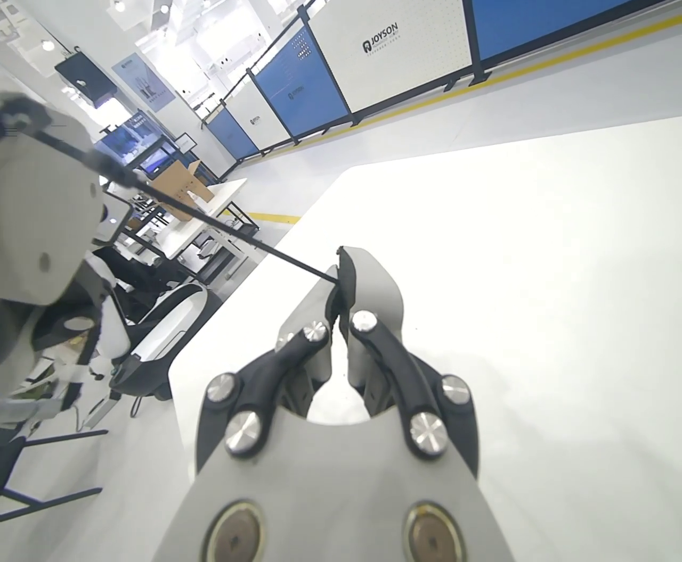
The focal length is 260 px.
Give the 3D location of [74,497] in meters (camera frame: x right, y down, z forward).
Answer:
(-1.707, 1.439, 1.443)

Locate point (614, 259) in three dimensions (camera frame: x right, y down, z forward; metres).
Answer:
(0.220, -0.007, 0.197)

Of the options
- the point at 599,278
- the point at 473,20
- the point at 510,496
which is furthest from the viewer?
the point at 473,20

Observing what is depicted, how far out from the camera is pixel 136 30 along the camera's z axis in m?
3.835

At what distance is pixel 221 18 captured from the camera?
4211 millimetres

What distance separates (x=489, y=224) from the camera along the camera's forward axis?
0.916ft

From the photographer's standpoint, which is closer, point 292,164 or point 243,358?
point 243,358

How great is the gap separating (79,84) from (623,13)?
6.212 metres

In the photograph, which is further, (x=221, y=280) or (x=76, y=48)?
(x=76, y=48)

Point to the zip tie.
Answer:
[224,225]

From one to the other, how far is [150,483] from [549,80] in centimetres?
330.4

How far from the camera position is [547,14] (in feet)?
5.023

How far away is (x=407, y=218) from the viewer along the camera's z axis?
0.361 m

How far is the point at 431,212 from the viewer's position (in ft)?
1.121

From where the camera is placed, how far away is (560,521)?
0.437ft

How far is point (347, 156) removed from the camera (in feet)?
7.686

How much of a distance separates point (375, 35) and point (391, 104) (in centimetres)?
56.3

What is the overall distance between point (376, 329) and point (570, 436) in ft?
0.563
